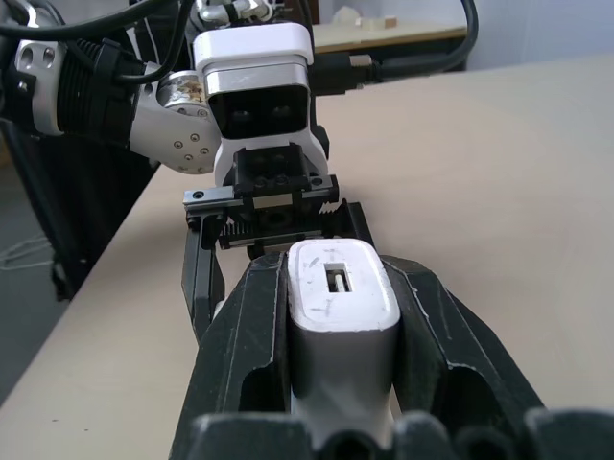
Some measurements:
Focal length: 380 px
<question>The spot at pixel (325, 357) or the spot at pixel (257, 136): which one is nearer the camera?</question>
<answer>That would be the spot at pixel (325, 357).</answer>
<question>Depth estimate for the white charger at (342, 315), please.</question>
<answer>Close to 71 millimeters.</answer>
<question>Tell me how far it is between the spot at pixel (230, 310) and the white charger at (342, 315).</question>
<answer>Close to 21 millimeters.</answer>
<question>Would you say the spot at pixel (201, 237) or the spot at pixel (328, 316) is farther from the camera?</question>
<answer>That's the spot at pixel (201, 237).</answer>
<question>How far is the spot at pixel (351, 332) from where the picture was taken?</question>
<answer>Roughly 68 millimeters.</answer>
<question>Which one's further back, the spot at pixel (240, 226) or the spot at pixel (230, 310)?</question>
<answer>Looks like the spot at pixel (240, 226).</answer>
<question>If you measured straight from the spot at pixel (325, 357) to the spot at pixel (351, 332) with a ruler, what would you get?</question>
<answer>About 8 millimeters.</answer>
